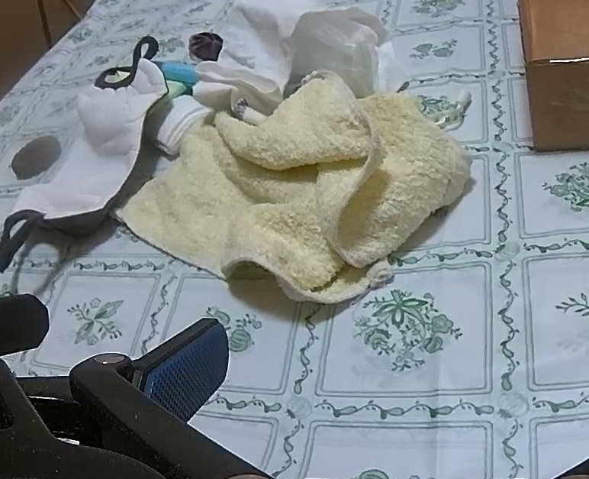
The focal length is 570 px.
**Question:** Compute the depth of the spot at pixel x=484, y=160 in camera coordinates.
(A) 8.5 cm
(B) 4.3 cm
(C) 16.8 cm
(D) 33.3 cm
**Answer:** (D)

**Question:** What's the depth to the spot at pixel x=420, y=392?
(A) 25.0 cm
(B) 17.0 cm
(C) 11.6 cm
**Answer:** (A)

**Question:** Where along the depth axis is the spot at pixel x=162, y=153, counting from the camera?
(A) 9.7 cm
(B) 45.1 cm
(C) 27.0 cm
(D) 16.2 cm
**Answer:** (B)

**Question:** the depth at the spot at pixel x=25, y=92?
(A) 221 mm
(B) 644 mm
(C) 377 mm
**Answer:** (B)

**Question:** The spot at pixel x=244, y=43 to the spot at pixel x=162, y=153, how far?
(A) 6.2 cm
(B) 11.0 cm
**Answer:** (B)

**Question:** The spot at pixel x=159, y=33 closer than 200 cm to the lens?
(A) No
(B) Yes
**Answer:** (B)

